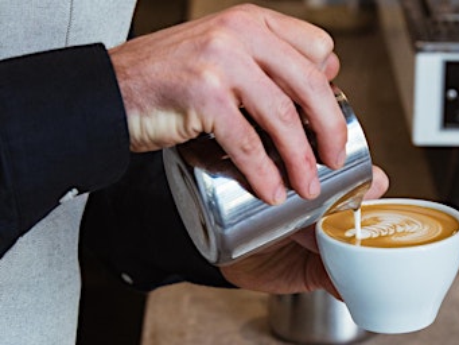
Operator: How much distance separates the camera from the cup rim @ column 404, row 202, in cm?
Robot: 133.8 cm
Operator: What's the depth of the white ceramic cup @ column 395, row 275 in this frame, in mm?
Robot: 1222 mm
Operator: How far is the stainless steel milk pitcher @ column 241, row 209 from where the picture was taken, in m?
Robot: 1.165 m
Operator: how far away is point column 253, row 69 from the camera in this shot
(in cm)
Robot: 111.7 cm
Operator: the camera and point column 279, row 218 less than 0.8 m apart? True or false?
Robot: false
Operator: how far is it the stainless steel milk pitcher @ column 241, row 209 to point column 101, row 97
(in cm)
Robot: 10.5 cm
